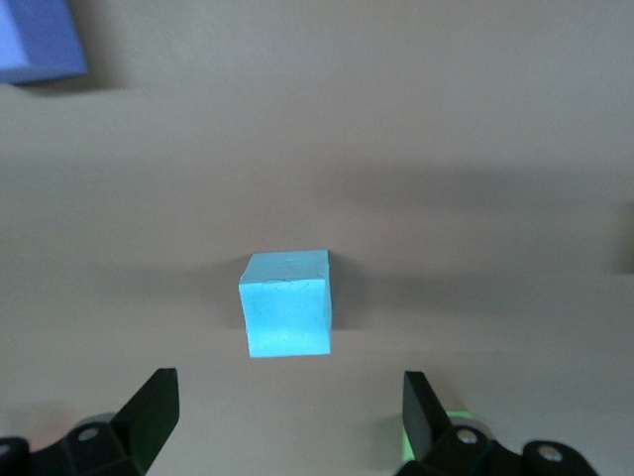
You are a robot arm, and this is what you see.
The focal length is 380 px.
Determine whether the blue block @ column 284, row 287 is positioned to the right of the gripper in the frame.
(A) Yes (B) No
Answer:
B
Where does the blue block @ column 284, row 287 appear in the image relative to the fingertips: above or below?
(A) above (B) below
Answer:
A
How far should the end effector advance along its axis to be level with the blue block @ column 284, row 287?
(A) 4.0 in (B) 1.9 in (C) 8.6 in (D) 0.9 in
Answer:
A
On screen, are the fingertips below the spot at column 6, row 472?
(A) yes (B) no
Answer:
B
